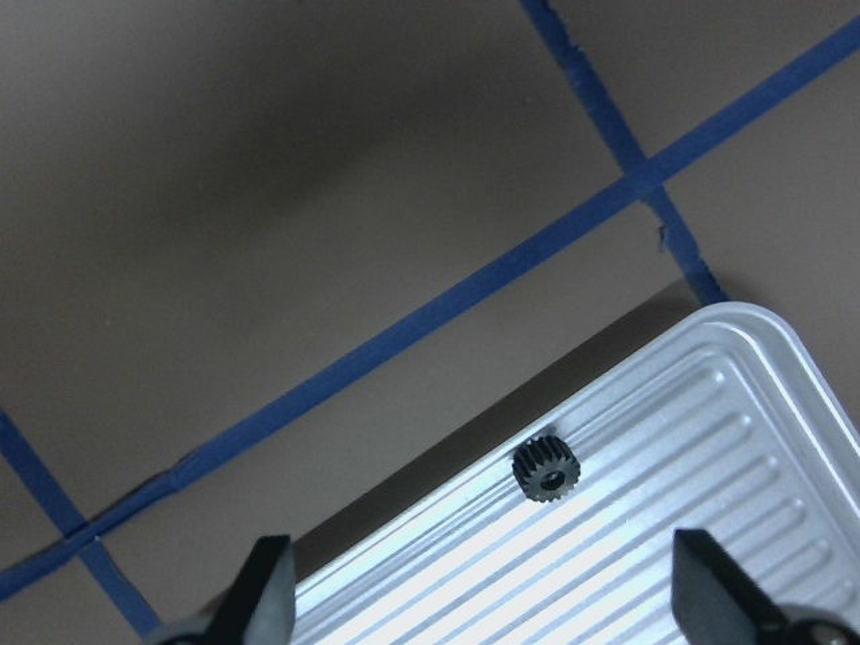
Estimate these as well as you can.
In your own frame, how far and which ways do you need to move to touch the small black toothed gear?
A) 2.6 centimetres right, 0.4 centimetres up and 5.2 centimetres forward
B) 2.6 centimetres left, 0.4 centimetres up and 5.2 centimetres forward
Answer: A)
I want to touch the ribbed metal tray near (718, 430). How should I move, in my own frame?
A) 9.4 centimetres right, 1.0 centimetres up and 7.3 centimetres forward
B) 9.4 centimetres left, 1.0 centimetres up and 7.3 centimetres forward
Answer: A)
